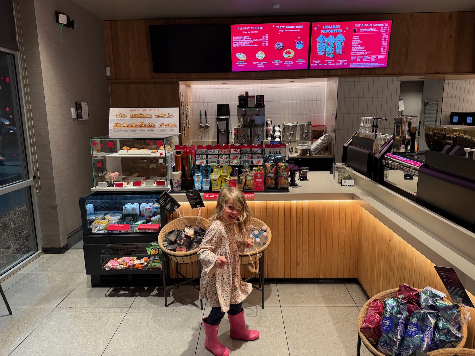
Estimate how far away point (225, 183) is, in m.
3.152
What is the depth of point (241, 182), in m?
3.143
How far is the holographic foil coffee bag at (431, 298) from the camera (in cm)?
157.5
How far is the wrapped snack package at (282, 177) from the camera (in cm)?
313.1
